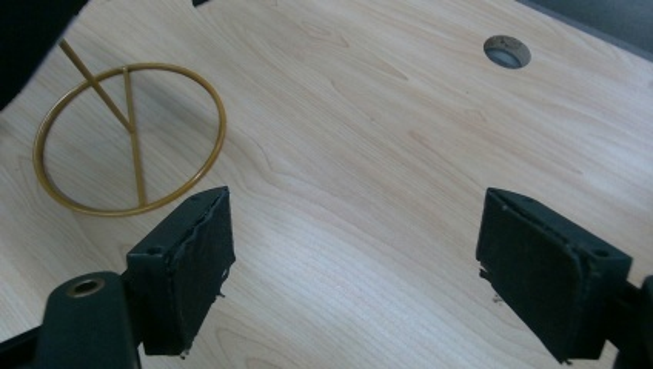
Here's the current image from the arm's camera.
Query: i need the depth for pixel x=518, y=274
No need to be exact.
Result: 8 cm from the camera.
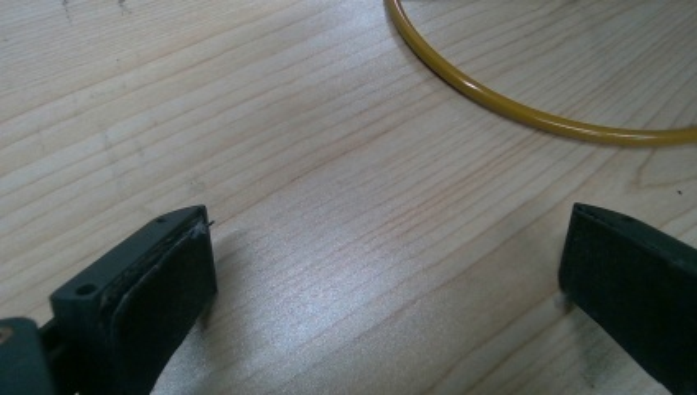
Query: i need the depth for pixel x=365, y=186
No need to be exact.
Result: 11 cm from the camera.
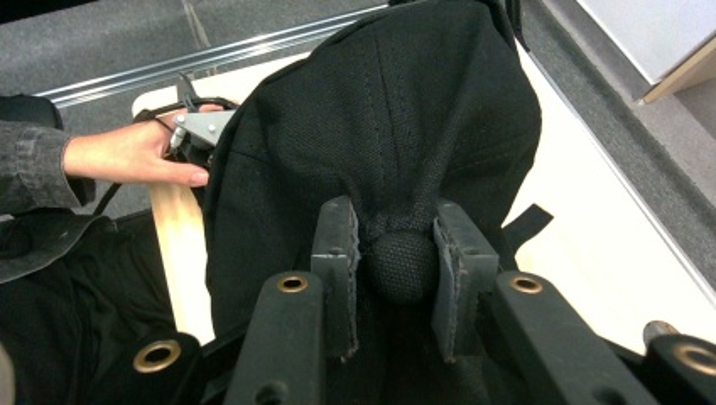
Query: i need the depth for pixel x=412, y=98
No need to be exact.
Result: 12 cm from the camera.
